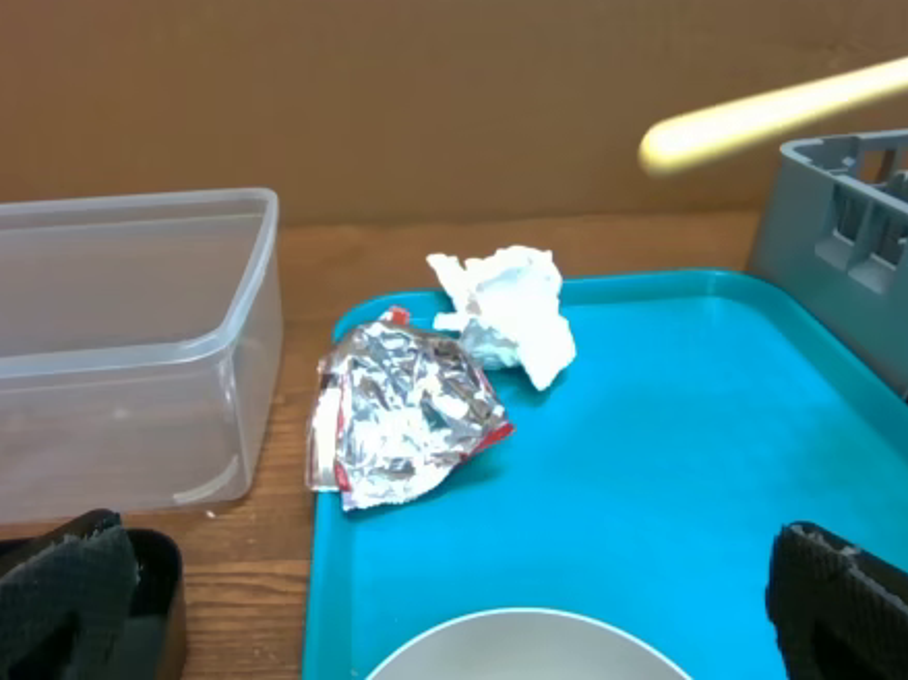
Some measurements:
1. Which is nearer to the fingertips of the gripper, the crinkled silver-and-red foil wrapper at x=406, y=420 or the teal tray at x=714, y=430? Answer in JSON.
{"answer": "crinkled silver-and-red foil wrapper"}
